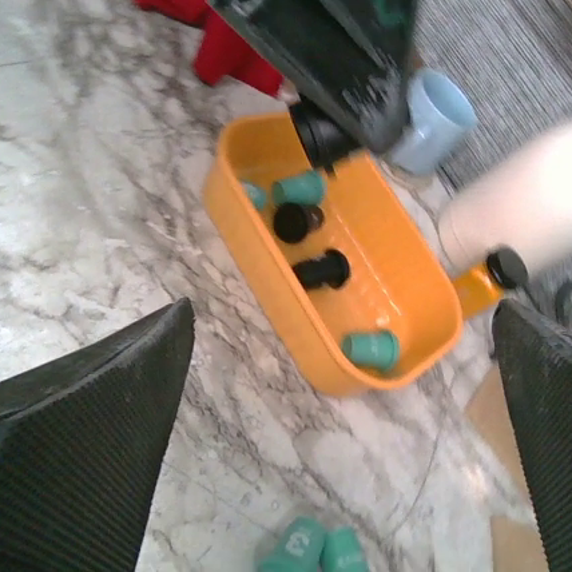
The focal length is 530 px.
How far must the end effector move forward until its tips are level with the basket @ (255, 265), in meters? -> roughly 0.166 meters
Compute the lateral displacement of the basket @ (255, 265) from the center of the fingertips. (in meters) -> 0.067 meters left
